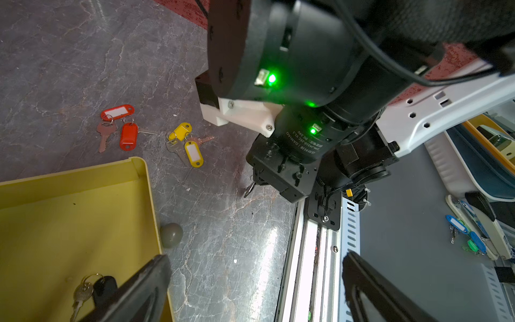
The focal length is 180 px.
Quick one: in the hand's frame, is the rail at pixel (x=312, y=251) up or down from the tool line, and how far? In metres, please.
down: 0.185m
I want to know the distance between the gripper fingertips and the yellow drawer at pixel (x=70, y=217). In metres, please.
0.269m
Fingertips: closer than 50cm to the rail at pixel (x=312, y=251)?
yes
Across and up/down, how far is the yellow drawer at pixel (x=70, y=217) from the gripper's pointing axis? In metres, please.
left: 0.234m; down: 0.076m
